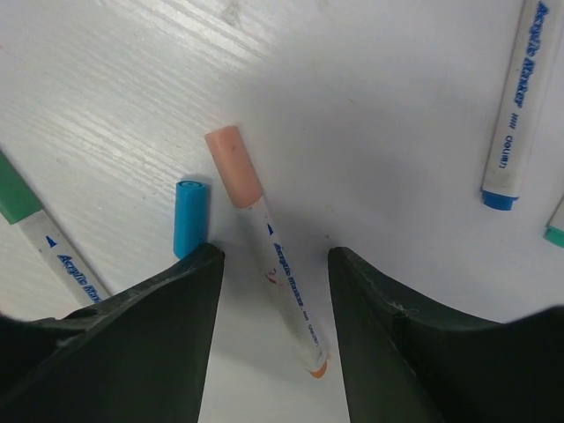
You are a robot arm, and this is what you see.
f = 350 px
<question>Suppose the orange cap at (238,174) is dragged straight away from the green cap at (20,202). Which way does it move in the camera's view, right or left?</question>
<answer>right</answer>
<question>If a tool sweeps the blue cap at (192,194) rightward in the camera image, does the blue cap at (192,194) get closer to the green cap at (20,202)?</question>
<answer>no</answer>
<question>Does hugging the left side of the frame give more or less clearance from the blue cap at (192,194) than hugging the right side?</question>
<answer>less</answer>
